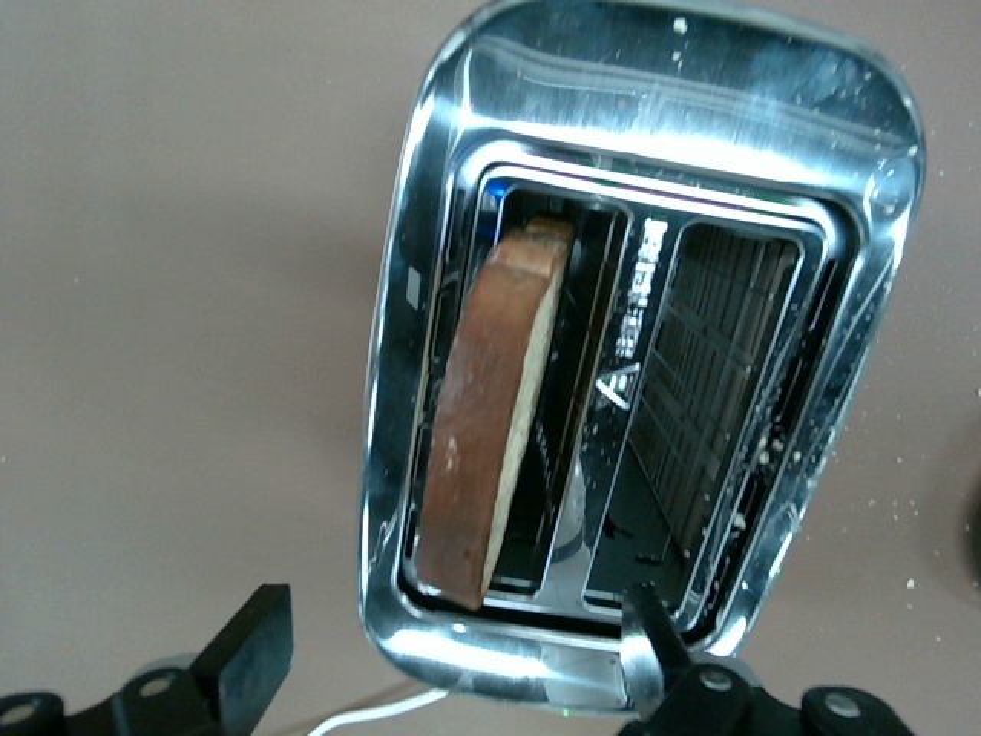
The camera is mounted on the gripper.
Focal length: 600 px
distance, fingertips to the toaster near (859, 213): 15.6 centimeters
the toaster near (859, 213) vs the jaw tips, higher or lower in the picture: higher
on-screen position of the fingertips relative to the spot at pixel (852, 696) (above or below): above
